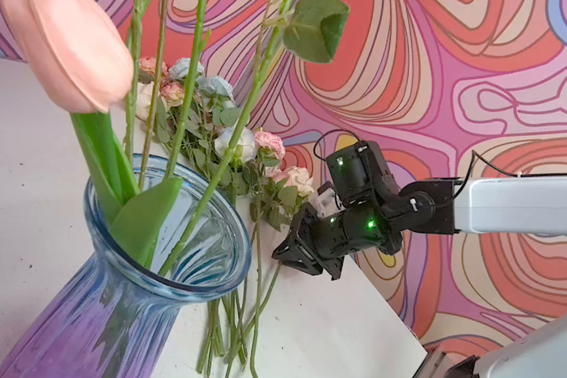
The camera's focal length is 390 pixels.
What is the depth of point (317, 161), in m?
0.93
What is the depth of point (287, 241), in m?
0.60
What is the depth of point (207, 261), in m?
0.25
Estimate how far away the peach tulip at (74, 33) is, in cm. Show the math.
Physical size: about 3.1 cm
Opposite edges: (29, 63), (105, 13)
Size in the image = sqrt((105 - 29)^2 + (63 - 13)^2) = 91 px
Distance from the camera = focal length * physical size / size in the image = 390 * 3.1 / 91 = 13.3 cm
